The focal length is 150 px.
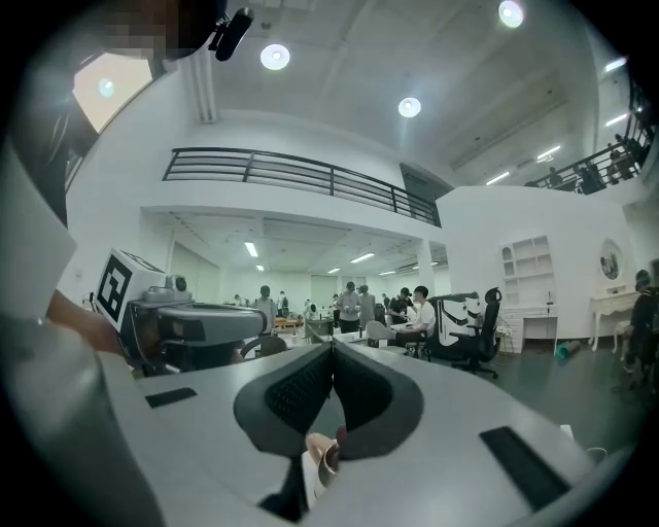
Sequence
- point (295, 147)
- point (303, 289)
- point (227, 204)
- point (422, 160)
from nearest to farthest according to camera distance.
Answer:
1. point (227, 204)
2. point (295, 147)
3. point (422, 160)
4. point (303, 289)

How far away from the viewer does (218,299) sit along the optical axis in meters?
6.311

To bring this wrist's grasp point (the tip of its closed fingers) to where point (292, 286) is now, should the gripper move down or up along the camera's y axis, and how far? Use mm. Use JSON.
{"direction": "down", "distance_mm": 1043}

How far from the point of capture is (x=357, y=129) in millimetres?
3889

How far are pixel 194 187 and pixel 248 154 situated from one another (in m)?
1.374

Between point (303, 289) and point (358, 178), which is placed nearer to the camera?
point (358, 178)

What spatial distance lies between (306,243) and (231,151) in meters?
3.116

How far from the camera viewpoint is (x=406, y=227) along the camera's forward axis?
3.632 meters

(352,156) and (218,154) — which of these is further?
(352,156)

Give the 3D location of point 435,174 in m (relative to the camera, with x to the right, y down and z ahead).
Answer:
(4.195, -3.651, 5.065)

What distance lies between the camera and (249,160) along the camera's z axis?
8.928 feet

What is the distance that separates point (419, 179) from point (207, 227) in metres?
8.734

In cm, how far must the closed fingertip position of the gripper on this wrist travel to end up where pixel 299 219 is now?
313.1

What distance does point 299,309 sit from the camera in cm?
756.3

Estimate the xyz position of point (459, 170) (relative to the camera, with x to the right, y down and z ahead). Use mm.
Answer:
(6294, -4629, 5605)

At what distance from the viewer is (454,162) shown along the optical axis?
5.284 metres

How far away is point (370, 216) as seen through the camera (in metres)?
3.286

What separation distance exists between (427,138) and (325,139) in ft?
13.592

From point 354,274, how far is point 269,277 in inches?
168.47

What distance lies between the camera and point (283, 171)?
3013 mm

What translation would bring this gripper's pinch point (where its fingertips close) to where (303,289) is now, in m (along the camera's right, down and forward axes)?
(-1.400, 1.216, 7.669)

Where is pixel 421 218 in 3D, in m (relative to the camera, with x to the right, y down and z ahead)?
(3.036, -1.548, 4.668)

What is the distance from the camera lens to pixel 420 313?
2.480m

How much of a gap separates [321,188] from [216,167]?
7.874 feet

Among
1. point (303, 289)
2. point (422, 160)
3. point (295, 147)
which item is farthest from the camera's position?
point (303, 289)

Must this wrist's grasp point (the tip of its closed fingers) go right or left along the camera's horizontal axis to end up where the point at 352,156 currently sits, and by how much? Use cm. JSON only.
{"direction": "right", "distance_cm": 63.1}
